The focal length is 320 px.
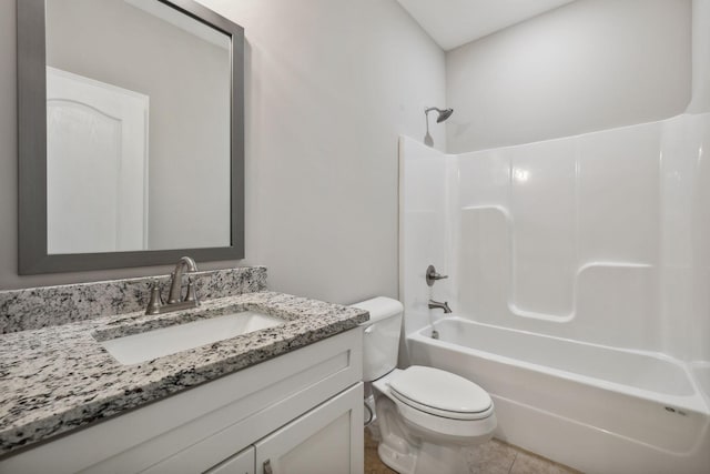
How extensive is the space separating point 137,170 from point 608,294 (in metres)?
2.55

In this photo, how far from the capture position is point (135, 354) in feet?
2.86

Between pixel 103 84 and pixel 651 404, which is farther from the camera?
pixel 651 404

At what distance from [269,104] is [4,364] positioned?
3.74ft

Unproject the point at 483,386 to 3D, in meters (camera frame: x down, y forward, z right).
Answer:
(0.85, 1.80, 0.72)

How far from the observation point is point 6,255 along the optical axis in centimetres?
80

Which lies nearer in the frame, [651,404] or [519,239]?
[651,404]

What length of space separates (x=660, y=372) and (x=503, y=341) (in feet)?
2.69

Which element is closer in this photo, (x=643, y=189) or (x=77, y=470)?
(x=77, y=470)

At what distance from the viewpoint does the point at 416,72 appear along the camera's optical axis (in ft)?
7.65

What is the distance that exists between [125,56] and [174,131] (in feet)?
0.81

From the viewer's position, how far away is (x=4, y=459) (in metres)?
0.43

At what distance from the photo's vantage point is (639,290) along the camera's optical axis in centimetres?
190

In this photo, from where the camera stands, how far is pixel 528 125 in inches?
92.5

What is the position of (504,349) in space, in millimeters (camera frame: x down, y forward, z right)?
(801, 2277, 1067)

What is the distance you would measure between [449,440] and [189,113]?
5.31 feet

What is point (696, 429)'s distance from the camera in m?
1.29

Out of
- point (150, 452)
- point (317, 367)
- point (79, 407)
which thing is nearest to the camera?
point (79, 407)

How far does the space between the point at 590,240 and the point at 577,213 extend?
0.62ft

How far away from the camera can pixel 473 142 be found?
8.52 ft

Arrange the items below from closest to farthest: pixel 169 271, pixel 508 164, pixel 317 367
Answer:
pixel 317 367 → pixel 169 271 → pixel 508 164

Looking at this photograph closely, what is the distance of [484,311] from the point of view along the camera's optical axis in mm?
2432

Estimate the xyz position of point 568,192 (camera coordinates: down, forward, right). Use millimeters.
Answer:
(-297, 2131, 1428)
